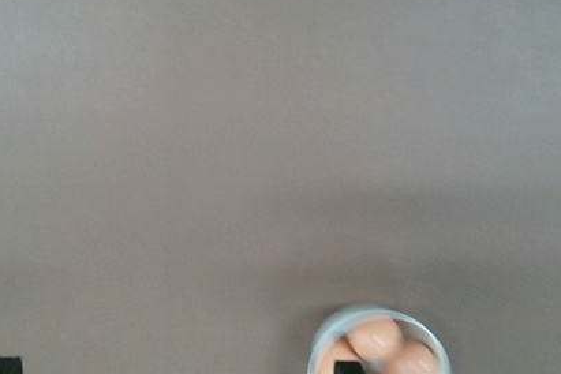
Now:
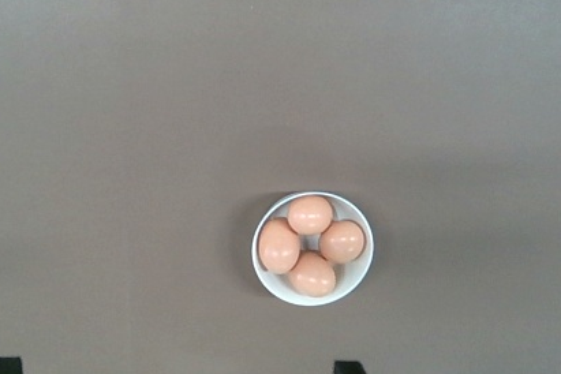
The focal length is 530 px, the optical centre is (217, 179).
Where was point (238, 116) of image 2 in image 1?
[295, 222]
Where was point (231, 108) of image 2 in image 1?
[288, 213]
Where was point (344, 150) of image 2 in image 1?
[412, 261]
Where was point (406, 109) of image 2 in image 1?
[480, 217]
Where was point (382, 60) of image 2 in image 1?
[456, 164]
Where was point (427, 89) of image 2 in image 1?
[505, 196]
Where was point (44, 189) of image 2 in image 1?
[74, 298]
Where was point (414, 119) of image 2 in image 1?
[489, 228]
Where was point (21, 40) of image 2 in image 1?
[57, 135]
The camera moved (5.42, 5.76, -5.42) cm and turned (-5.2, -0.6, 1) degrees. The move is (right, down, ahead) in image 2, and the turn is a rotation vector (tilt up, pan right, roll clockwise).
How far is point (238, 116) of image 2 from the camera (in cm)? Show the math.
Same point in image 1: (295, 222)
Lens distortion: small
Without the rotation = (295, 222) rotated by (5.2, 0.6, -1) degrees = (301, 172)
Parallax in x = 301 - 238 = 63 px
Pixels from centre = 301 - 217 = 84 px
Depth = (focal length * move right - pixels from centre * move ahead) / parallax = (530 * 5.42 - 84 * (-5.42)) / 63 = (2872.6 - (-455.28)) / 63 = 3327.88 / 63 = 52.8 cm
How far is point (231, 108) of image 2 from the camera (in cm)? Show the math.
Same point in image 1: (288, 213)
Lens distortion: small
Without the rotation = (288, 213) rotated by (5.2, 0.6, -1) degrees = (294, 164)
Parallax in x = 294 - 231 = 63 px
Pixels from centre = 294 - 217 = 77 px
Depth = (focal length * move right - pixels from centre * move ahead) / parallax = (530 * 5.42 - 77 * (-5.42)) / 63 = (2872.6 - (-417.34)) / 63 = 3289.94 / 63 = 52.2 cm
